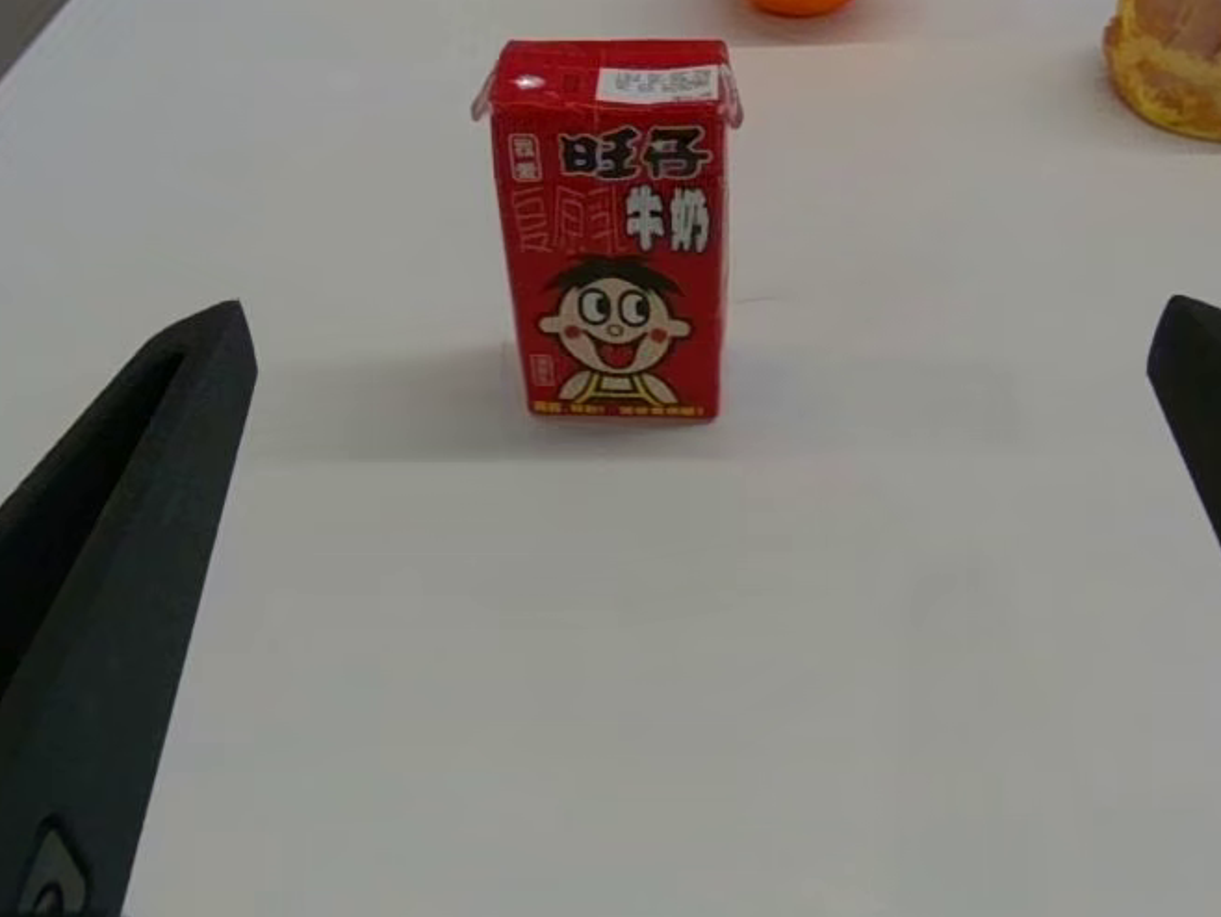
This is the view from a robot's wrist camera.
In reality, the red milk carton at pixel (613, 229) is 5 centimeters wide.
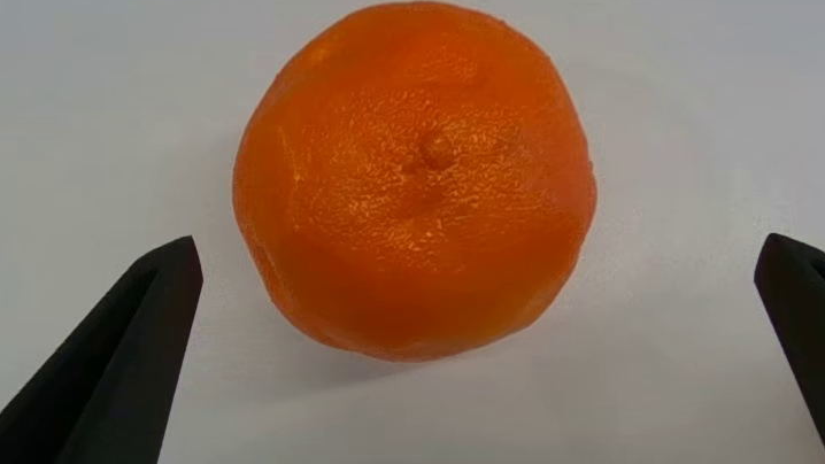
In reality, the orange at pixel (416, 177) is 7 centimeters wide.
